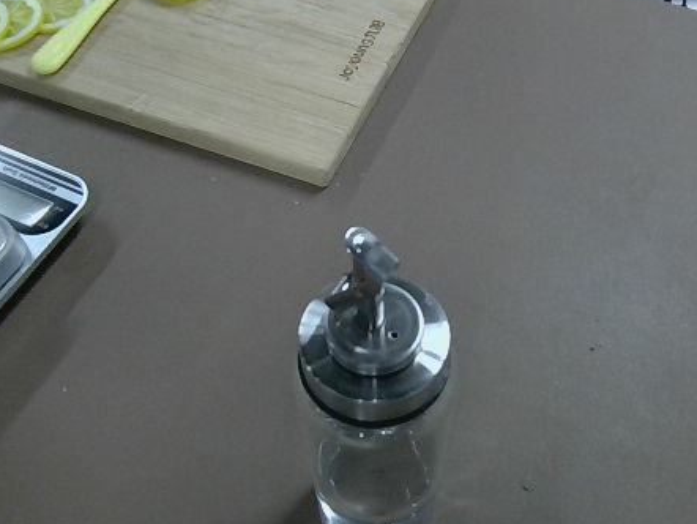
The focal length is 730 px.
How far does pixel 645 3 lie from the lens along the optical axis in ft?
1.952

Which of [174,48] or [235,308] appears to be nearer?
[235,308]

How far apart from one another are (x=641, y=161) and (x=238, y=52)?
0.298 meters

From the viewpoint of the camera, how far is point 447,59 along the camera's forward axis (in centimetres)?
56.3

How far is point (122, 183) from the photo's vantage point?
1.637 ft

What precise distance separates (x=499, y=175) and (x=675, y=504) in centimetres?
23.7

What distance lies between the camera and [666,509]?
36.3 centimetres

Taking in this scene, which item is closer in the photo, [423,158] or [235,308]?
[235,308]

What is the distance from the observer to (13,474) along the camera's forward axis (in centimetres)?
38.6

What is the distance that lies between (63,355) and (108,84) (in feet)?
0.677

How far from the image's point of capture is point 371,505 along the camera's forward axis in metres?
0.294

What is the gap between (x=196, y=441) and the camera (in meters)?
0.393

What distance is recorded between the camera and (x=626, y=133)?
1.690 feet

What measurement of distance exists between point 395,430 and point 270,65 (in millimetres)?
365

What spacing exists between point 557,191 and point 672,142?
10.0cm

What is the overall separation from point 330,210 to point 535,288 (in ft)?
0.464

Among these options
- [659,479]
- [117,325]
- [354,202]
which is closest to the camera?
[659,479]

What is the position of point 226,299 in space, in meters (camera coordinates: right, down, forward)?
(-0.073, 0.023, 0.444)

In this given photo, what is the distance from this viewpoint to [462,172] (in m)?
0.498

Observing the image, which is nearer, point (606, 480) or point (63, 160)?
point (606, 480)

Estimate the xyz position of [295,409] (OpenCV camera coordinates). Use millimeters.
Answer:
(-29, 82, 402)

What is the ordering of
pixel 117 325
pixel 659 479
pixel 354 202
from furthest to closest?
pixel 354 202 → pixel 117 325 → pixel 659 479

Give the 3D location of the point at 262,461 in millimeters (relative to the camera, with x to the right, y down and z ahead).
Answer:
(-45, 106, 385)
